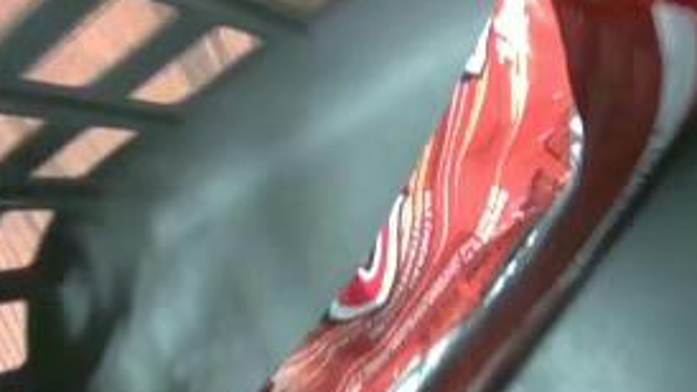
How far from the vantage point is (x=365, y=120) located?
17.9cm

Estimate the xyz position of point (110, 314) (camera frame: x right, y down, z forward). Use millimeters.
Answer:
(-58, 30, 214)

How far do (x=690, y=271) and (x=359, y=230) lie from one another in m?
0.071

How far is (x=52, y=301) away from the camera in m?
0.216

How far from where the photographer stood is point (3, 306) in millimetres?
209

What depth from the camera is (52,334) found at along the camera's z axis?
215mm

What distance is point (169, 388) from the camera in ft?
0.689

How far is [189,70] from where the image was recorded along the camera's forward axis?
0.611ft

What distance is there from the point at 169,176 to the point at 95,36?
47mm

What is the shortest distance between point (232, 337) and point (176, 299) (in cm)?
1.8

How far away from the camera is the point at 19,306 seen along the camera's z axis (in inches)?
8.31

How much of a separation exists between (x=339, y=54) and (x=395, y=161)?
0.025 metres

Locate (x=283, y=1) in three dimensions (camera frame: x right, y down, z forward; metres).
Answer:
(-0.012, -0.038, 0.171)

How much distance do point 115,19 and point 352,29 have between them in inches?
1.79

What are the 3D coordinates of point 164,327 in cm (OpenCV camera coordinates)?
(-4.4, 3.3, 20.9)

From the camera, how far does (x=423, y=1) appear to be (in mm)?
169

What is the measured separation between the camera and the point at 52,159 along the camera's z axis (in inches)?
7.64
